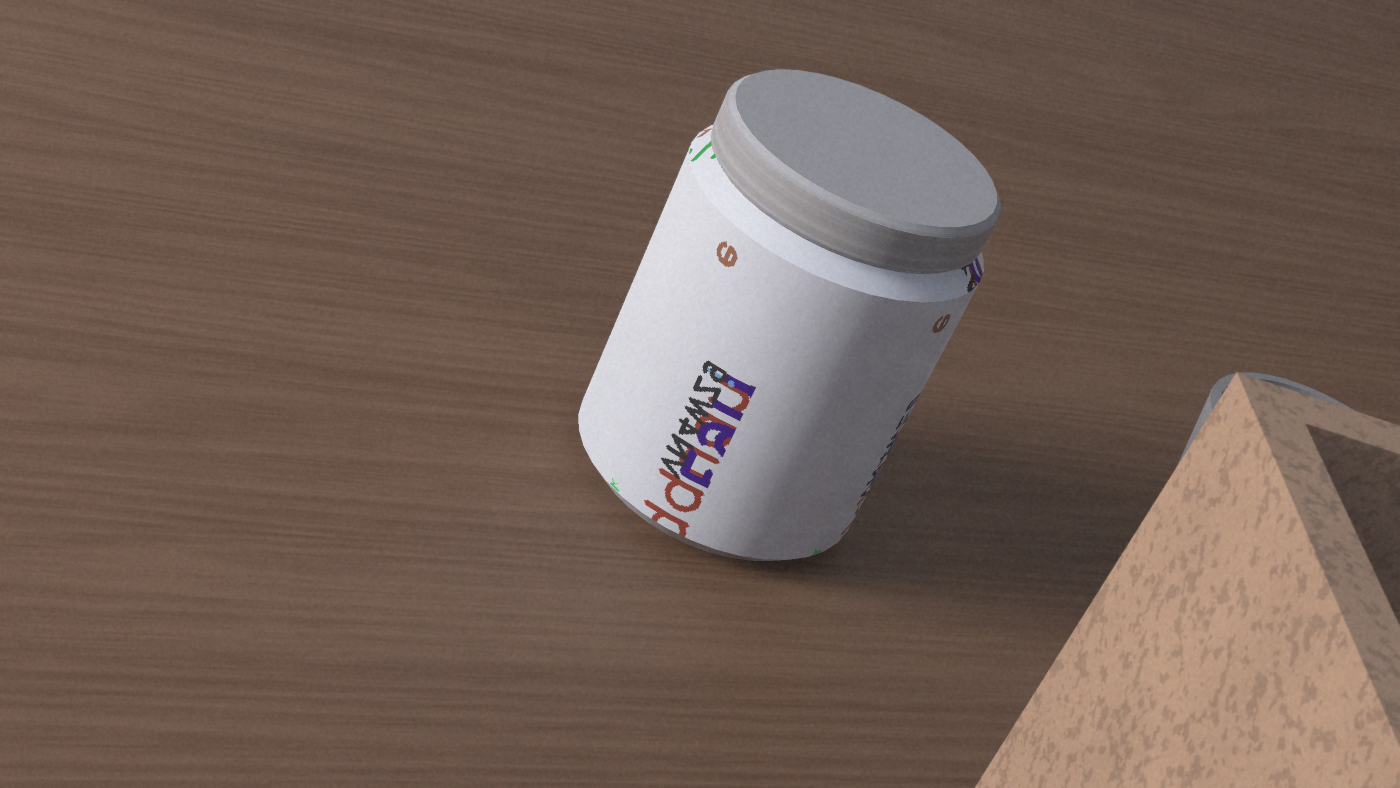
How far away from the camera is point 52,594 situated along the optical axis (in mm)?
469

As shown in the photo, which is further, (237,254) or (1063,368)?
(1063,368)

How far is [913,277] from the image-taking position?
0.530 metres

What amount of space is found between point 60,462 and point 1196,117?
0.680 metres

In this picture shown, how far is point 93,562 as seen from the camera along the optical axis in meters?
0.482

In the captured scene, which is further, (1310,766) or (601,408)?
(601,408)

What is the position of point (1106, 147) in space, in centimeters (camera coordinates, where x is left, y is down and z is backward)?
(-18.9, -11.4, -94.7)

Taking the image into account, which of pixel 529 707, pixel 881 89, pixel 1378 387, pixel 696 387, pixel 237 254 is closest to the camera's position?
pixel 529 707

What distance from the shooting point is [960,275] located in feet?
1.781

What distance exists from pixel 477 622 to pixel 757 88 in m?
0.161

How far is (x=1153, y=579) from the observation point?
0.898 feet

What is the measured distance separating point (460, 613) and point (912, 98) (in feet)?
1.509

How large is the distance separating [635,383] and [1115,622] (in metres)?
0.293

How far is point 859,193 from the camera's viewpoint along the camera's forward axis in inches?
20.51

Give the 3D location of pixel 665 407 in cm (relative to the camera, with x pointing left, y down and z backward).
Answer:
(0.9, 0.4, -55.4)

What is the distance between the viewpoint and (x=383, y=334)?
60.3 cm

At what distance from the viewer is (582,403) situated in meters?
0.597

